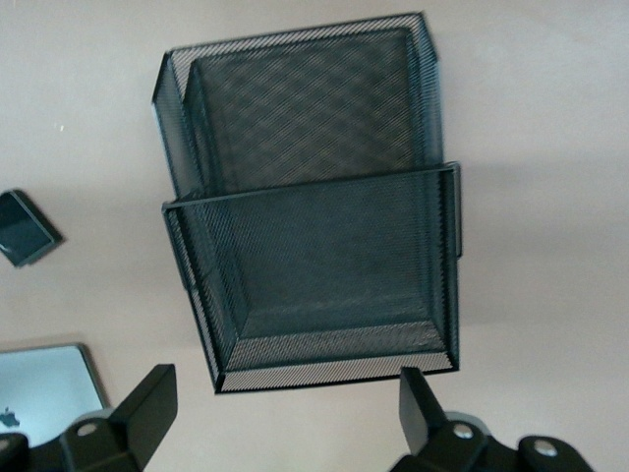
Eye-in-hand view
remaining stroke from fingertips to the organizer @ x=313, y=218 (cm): 31.9
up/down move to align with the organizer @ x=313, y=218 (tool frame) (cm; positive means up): 4.7
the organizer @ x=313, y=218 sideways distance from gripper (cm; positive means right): 0.9
